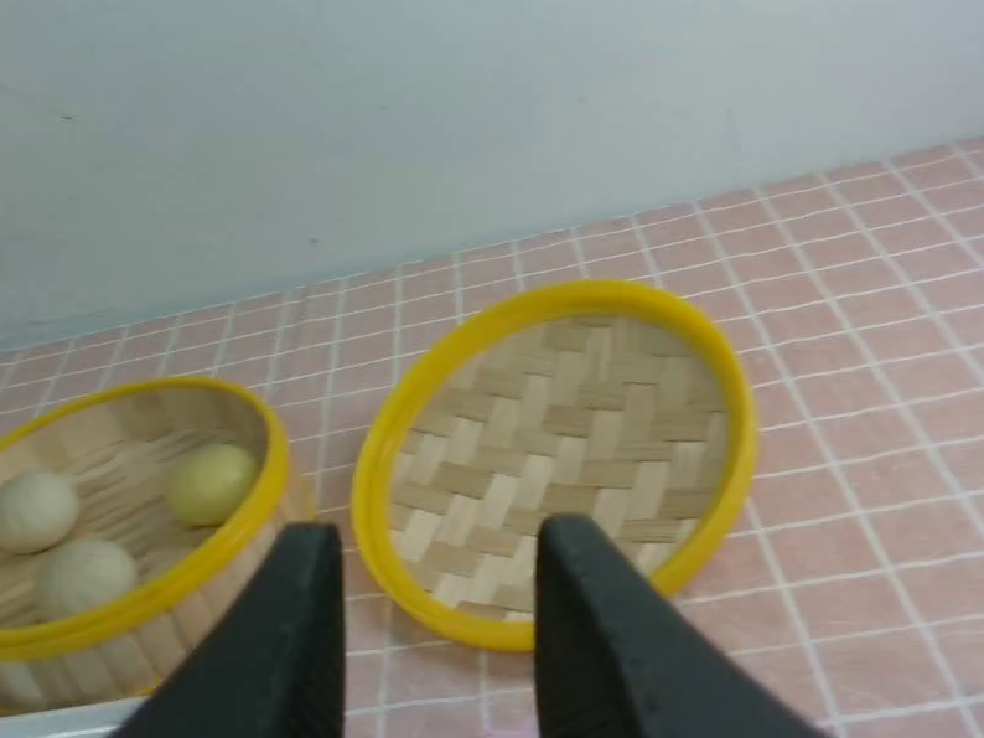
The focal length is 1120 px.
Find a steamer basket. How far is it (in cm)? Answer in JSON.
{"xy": [570, 411], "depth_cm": 62.9}
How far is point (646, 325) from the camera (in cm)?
62.3
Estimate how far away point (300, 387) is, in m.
0.811
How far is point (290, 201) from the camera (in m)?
0.916
